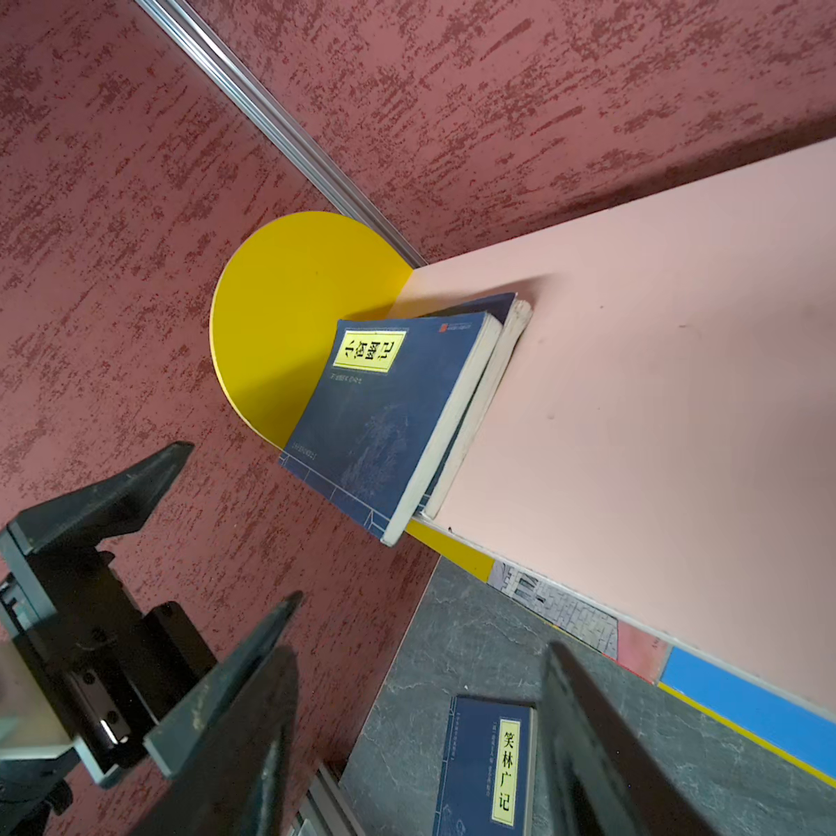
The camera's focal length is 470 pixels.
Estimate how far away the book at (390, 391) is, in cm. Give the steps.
True size ≈ 12.5 cm
Edge pixels: (339, 507), (424, 318)
Apparent size = √((424 − 339)² + (507 − 318)²) = 207 px
Distance = focal length × true size ÷ apparent size = 470 × 12.5 ÷ 207 = 28.4 cm
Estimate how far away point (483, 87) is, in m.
0.489
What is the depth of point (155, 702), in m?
0.229
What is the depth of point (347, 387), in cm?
35.4
